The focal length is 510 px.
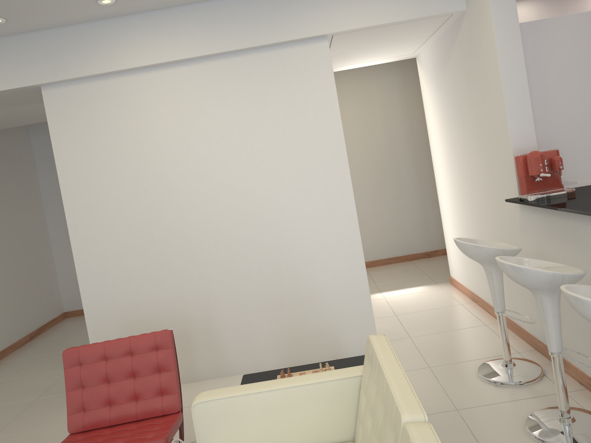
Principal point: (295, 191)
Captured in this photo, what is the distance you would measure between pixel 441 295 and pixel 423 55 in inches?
107

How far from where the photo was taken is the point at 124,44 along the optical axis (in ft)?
14.0

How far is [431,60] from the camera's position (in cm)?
548

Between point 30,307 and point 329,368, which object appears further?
point 30,307

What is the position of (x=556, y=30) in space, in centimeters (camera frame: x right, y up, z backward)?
(201, 124, -394)

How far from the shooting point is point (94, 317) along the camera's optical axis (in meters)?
4.47

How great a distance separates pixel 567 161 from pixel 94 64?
3.90m

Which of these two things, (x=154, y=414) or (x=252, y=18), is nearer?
(x=154, y=414)

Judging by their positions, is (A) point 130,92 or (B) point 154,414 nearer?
(B) point 154,414

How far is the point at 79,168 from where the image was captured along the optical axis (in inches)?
173

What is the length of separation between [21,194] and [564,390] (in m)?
7.12

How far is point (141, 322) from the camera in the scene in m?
4.47

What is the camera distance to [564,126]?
397cm

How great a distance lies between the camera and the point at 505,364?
11.9 ft

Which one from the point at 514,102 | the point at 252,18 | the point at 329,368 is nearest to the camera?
the point at 329,368

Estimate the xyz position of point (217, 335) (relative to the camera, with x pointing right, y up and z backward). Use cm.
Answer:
(-68, -127, -447)

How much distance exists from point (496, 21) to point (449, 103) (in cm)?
138

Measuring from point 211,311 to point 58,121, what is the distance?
2105mm

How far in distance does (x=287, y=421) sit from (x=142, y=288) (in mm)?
2511

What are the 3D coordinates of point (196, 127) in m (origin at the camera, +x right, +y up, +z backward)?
(-0.85, 0.55, -4.38)

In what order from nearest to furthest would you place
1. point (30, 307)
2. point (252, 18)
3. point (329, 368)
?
1. point (329, 368)
2. point (252, 18)
3. point (30, 307)

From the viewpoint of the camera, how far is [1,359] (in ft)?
20.5

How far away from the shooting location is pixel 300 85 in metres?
4.36
